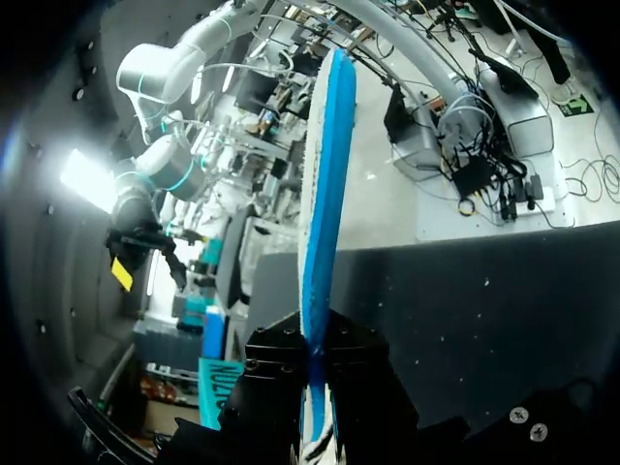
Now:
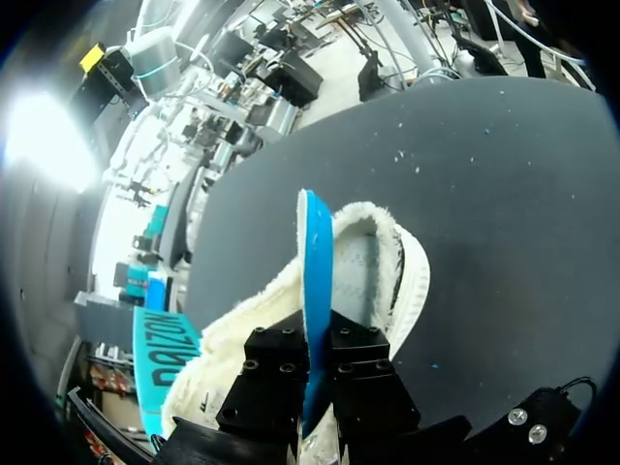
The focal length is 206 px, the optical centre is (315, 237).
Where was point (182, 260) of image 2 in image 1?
[239, 301]
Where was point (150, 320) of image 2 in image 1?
[214, 371]
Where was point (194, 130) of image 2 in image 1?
[239, 162]
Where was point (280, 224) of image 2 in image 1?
hidden
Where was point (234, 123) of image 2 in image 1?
[277, 159]
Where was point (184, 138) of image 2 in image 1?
[231, 169]
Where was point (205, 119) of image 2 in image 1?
[249, 154]
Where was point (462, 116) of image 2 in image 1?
[430, 313]
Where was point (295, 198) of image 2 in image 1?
hidden
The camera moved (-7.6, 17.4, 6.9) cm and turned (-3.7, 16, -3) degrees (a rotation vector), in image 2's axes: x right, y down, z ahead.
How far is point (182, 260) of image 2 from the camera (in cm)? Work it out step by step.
Match in image 1: (239, 301)
Lens distortion: too large to triangulate
Depth by eye ~ 102.6 cm
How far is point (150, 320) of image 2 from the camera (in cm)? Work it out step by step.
Match in image 1: (214, 371)
Lens distortion: too large to triangulate
Depth by eye ~ 32.4 cm
